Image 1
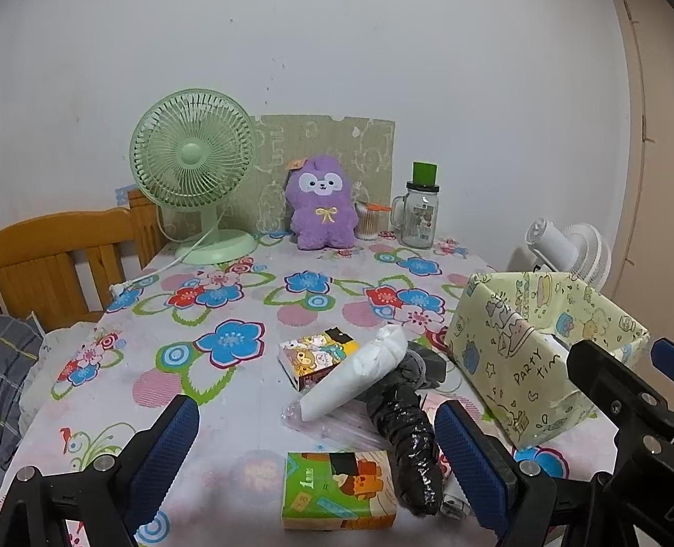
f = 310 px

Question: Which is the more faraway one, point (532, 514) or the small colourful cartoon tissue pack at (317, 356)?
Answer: the small colourful cartoon tissue pack at (317, 356)

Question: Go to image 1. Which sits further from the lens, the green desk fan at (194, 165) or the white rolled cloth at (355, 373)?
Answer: the green desk fan

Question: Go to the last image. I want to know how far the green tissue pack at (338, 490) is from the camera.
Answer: approx. 16.0 cm

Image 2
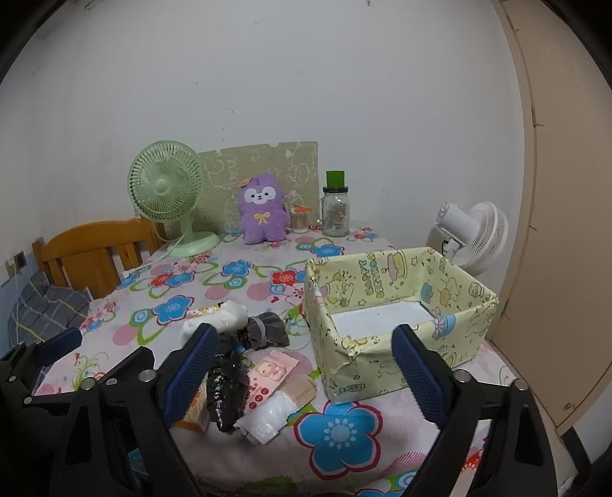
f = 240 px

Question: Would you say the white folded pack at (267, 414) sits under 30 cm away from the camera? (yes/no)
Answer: yes

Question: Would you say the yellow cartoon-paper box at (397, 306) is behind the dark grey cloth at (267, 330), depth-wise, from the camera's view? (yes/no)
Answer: yes

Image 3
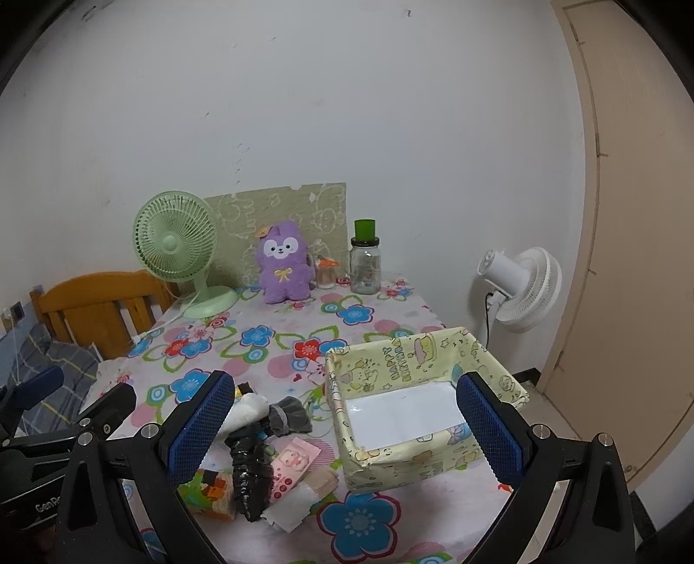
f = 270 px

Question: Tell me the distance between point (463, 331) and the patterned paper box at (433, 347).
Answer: approx. 4.7 cm

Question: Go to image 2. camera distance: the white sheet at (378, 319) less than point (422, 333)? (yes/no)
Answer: no

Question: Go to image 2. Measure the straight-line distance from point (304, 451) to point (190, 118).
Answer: approx. 86.1 cm

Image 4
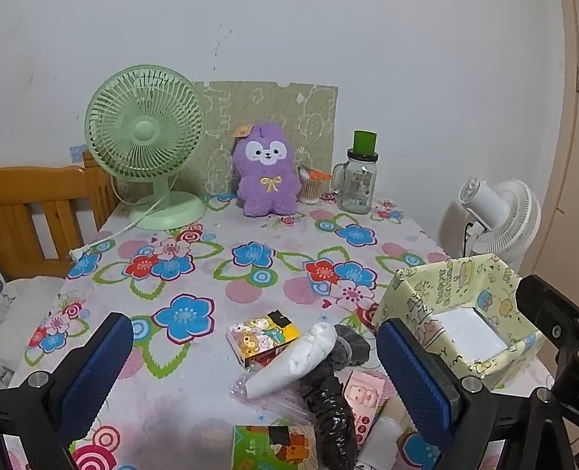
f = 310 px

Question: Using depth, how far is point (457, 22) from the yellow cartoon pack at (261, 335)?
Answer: approx. 96.9 cm

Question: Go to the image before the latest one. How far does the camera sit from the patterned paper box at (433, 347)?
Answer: approx. 34.3 cm

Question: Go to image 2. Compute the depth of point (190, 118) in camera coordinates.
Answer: approx. 60.0 cm

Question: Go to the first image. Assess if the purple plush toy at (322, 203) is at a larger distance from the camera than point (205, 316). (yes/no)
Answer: yes

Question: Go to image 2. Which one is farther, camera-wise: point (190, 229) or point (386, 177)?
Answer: point (386, 177)

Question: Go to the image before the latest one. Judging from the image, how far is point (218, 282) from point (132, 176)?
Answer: approx. 46.9 cm

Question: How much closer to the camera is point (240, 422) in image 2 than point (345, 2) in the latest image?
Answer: 41.2 cm

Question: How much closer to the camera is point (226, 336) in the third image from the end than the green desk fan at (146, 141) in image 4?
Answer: 20.5 cm

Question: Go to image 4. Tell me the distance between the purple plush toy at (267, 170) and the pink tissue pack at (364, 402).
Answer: approx. 49.0 cm

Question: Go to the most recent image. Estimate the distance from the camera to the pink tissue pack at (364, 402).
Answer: approx. 27.7 cm

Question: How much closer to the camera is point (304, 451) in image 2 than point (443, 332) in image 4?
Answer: 8.4 cm

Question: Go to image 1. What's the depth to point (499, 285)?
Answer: approx. 30.4 cm

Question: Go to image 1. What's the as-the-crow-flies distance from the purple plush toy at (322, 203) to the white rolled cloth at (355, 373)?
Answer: approx. 47.2 cm

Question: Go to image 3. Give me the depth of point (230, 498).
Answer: approx. 20.1 cm

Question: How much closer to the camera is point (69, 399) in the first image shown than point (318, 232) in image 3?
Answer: 53.2 cm

